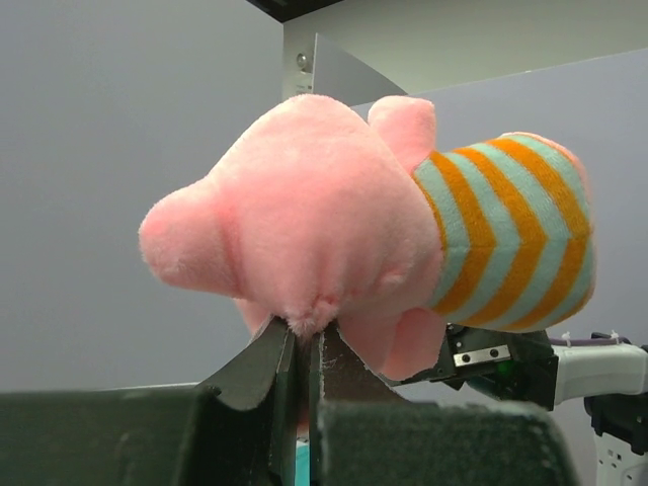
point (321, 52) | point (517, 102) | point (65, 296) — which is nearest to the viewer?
point (65, 296)

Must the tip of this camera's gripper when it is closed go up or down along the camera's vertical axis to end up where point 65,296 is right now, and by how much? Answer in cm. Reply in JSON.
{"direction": "down", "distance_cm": 5.9}

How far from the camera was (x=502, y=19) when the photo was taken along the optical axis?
1930 mm

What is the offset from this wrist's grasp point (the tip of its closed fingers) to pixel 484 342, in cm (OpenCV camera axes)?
(12.6, 5.0, 15.3)

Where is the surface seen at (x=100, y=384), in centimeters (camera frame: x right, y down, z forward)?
(-41.7, 25.0, 70.8)

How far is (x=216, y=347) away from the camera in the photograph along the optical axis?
0.940 meters

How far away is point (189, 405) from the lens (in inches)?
1.33

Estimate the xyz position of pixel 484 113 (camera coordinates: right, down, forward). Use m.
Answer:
(0.332, -0.285, 0.845)

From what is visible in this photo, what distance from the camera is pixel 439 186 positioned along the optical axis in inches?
5.41

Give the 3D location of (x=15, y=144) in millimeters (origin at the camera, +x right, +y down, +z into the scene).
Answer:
(-472, -153, 585)

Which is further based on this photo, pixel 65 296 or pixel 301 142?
pixel 65 296

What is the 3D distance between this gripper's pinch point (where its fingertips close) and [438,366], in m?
0.182

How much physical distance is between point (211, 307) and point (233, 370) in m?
0.889

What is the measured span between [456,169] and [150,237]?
0.347 ft

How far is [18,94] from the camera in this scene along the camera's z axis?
0.585 meters

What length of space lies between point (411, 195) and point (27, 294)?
0.700 metres

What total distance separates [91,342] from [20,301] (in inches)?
5.39

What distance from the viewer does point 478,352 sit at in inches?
11.61

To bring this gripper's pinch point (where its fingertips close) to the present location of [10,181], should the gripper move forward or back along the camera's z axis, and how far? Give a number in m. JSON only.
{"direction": "forward", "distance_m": 0.433}

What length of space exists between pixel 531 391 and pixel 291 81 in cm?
267.6

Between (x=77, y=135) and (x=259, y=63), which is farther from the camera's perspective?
(x=259, y=63)

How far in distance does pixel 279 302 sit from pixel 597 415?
600 millimetres

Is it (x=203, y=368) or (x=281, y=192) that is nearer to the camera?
(x=281, y=192)

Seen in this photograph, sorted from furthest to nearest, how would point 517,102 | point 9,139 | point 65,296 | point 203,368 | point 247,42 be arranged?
point 247,42 > point 203,368 > point 517,102 > point 65,296 > point 9,139

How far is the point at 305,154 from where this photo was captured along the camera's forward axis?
0.114 meters

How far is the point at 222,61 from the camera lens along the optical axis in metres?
0.909

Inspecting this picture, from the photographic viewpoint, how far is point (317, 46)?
3.881 ft
